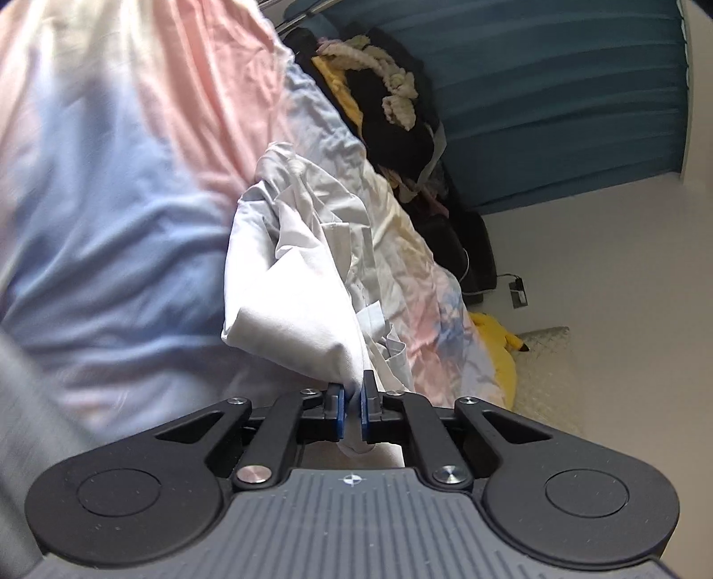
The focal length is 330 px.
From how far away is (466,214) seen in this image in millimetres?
2016

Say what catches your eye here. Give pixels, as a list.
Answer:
- white shirt (294,276)

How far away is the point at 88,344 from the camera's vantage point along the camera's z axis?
166 millimetres

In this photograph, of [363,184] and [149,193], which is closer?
[149,193]

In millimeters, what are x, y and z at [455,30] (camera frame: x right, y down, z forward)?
(471, -1232, 1106)

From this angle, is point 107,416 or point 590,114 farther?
point 590,114

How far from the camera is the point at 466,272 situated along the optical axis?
153.1 cm

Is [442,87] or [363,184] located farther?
[442,87]

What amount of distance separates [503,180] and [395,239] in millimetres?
1529

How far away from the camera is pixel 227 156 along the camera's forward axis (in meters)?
0.31

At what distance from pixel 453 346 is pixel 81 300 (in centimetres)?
84.0

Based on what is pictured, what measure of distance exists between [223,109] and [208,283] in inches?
7.80

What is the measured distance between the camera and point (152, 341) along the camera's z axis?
0.21 meters

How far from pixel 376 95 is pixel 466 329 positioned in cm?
94.2

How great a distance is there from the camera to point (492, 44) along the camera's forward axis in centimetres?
112.4

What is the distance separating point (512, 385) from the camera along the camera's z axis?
109.4 centimetres

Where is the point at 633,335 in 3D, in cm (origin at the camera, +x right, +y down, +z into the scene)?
(142.7, 17.8, 125.0)

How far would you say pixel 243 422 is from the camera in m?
0.09
